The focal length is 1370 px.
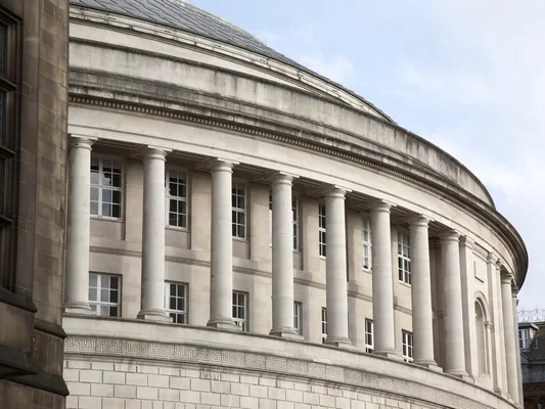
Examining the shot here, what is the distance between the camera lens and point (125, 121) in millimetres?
44449

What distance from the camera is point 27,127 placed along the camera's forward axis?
25493 millimetres

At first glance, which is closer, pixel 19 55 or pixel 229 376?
pixel 19 55

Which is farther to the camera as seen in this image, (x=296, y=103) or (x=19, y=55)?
(x=296, y=103)

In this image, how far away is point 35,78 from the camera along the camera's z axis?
25899 mm

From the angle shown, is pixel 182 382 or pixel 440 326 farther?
pixel 440 326

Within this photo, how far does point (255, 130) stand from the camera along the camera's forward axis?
1837 inches

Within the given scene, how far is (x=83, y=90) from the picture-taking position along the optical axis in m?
43.5

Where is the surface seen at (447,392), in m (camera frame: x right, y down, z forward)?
(6.56, 7.04, 51.32)

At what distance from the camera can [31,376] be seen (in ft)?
81.8

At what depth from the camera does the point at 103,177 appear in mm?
45456

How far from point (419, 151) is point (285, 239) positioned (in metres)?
8.84

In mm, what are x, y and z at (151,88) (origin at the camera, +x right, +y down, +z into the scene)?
(-3942, -3792, 44786)

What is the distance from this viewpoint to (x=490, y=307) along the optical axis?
57892 millimetres

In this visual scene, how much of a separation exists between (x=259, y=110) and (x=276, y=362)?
864cm

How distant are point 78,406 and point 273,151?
1144cm

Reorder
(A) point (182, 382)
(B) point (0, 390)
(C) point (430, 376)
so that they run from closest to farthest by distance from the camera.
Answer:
1. (B) point (0, 390)
2. (A) point (182, 382)
3. (C) point (430, 376)

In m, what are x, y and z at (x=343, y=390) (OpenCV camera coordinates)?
(2.40, 6.32, 46.64)

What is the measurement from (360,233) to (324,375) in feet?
23.5

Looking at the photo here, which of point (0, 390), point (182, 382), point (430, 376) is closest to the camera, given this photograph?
point (0, 390)

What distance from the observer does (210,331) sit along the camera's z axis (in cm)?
4418

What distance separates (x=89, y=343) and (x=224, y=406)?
488cm

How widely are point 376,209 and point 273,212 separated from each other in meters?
4.89
